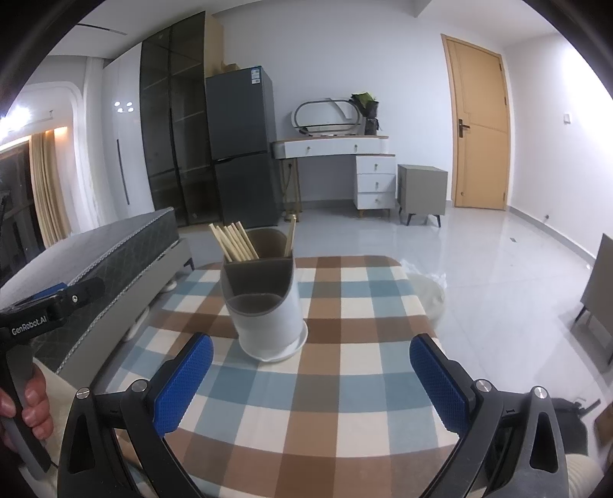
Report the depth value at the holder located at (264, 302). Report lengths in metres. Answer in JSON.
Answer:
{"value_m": 0.31}
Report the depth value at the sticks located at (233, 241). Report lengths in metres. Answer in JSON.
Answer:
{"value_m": 0.34}
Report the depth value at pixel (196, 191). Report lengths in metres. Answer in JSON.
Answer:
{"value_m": 1.94}
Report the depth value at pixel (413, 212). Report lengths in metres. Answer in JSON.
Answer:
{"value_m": 1.75}
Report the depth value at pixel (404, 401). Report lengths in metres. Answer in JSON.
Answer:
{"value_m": 0.26}
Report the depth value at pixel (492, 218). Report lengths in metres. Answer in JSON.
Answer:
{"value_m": 2.00}
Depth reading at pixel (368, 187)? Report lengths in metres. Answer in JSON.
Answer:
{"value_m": 1.87}
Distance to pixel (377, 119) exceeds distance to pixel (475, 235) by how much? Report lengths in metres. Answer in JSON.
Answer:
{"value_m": 0.33}
